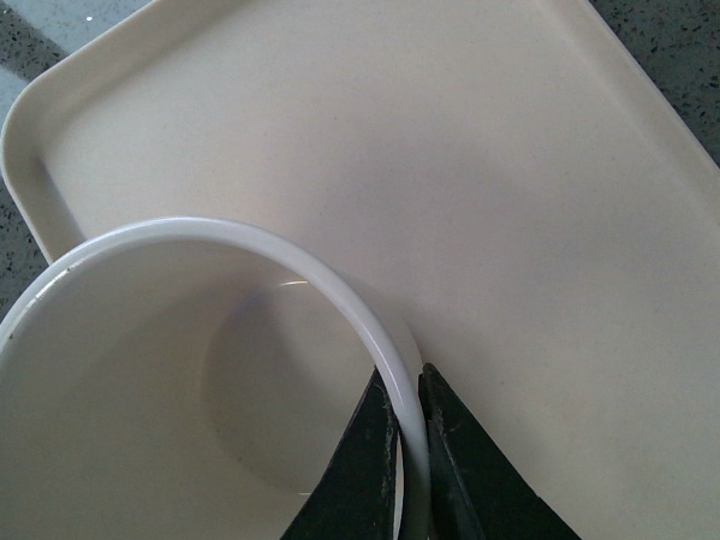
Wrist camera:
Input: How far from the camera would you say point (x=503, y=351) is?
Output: Approximately 17.2 centimetres.
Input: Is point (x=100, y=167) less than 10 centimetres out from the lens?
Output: No.
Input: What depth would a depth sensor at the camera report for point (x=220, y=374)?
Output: Approximately 17.5 centimetres.
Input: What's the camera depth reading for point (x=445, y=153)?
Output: Approximately 18.2 centimetres.
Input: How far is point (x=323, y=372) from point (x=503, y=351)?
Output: Approximately 6.5 centimetres.
